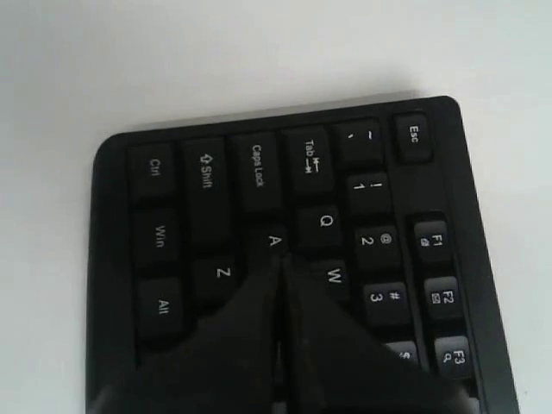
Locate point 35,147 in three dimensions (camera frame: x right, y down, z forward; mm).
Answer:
(-96, -16, 171)

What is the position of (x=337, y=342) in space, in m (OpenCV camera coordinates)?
(0.010, 0.026, 0.071)

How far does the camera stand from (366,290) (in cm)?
14.4

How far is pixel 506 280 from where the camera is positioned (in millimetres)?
163

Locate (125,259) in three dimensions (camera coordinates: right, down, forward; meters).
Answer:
(-0.053, 0.025, 0.151)

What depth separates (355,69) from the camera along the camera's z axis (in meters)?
0.18

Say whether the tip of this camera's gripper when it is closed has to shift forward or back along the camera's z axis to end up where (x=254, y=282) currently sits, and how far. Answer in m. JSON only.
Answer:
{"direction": "back", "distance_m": 0.022}

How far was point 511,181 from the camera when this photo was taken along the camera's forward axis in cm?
16.9

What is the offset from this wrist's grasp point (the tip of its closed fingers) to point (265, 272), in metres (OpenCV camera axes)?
(-0.004, -0.013, -0.016)

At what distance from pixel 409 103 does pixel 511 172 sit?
52 mm

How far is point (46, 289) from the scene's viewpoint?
16.2 cm

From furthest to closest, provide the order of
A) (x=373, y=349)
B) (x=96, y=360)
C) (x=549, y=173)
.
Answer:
(x=549, y=173), (x=96, y=360), (x=373, y=349)

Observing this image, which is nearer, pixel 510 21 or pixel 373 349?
pixel 373 349

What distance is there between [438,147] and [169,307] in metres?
0.11

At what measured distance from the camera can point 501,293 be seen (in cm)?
16.2

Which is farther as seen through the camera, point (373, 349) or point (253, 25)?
point (253, 25)

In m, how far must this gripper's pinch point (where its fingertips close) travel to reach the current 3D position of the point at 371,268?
0.04

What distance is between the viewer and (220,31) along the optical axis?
181mm

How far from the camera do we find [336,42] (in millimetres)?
180

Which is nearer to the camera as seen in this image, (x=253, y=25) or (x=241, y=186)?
(x=241, y=186)

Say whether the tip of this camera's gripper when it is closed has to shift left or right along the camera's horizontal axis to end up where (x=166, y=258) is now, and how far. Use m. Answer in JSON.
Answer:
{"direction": "left", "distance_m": 0.040}

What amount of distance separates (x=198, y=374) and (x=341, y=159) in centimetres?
10.5

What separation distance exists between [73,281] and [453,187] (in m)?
0.14

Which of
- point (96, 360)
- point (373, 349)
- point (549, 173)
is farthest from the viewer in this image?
point (549, 173)

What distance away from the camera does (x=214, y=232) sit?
5.85 inches

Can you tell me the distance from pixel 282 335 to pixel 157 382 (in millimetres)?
50

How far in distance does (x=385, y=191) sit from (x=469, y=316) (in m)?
0.05
